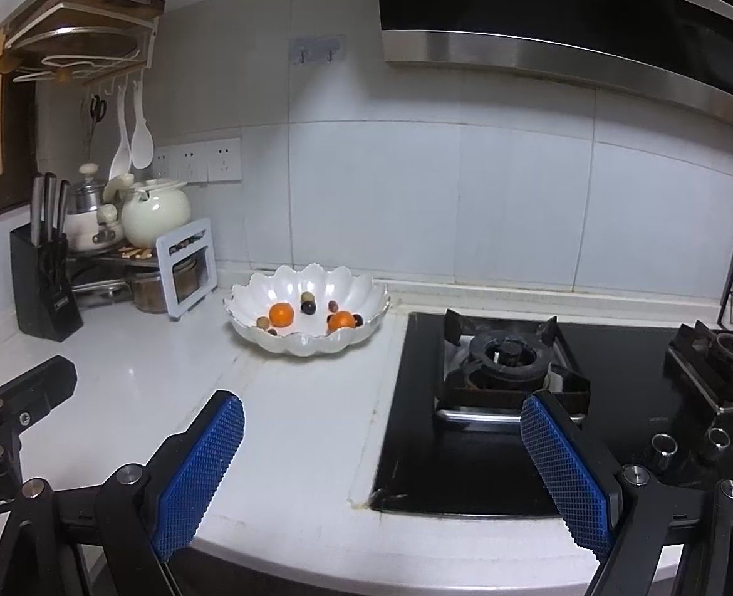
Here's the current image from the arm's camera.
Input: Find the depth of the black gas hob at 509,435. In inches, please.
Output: The depth is 16.7 in.
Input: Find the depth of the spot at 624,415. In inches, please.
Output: The depth is 17.0 in.
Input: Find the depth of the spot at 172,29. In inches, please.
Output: The depth is 25.0 in.
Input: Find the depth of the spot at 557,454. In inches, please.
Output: The depth is 3.5 in.
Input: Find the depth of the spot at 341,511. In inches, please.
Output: The depth is 13.4 in.
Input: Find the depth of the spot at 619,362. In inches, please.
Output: The depth is 21.5 in.
